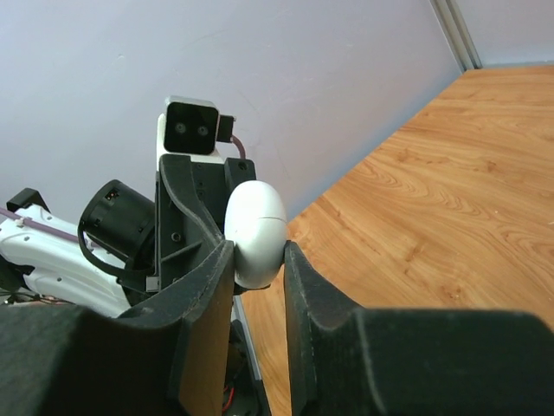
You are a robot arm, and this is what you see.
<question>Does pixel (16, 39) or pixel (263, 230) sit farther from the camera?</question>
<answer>pixel (16, 39)</answer>
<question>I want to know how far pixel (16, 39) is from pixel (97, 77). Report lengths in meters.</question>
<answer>0.131 meters</answer>
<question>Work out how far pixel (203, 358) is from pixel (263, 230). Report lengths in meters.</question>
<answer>0.067 meters</answer>
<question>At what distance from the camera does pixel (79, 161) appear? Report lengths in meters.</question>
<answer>0.660 meters</answer>
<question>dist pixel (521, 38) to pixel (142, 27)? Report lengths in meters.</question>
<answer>0.714 meters</answer>
